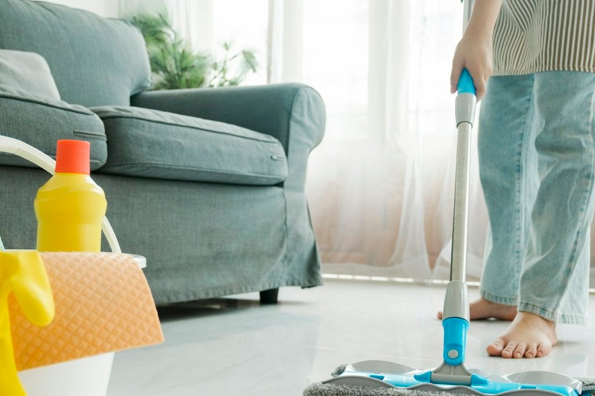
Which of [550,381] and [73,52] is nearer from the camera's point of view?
[550,381]

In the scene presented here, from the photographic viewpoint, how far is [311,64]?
333cm

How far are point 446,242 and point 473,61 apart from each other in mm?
1823

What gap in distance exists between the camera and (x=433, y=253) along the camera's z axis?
3021mm

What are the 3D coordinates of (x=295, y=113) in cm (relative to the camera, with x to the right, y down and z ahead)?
(0, -24, 210)

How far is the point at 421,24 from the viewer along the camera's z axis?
9.91 ft

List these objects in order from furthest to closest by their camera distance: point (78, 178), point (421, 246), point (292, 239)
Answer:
point (421, 246) → point (292, 239) → point (78, 178)

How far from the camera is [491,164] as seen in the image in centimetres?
172

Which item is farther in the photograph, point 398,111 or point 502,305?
point 398,111

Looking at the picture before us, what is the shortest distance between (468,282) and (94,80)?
160 cm

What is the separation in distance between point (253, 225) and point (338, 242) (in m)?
1.24

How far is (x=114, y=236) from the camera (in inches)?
35.1

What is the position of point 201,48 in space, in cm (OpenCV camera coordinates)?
(-47, -73, 366)

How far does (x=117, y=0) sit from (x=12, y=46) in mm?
2043

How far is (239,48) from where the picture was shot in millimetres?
3579

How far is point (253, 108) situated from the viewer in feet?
7.01

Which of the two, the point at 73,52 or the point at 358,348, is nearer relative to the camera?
the point at 358,348

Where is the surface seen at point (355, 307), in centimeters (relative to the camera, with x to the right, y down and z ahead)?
(17, 31, 211)

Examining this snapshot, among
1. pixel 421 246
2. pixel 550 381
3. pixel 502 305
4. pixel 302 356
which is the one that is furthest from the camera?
pixel 421 246

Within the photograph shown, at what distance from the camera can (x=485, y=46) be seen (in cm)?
113

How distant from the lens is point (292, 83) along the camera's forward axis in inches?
83.6

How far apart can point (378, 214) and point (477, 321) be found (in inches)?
51.6

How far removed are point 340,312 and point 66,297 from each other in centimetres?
134
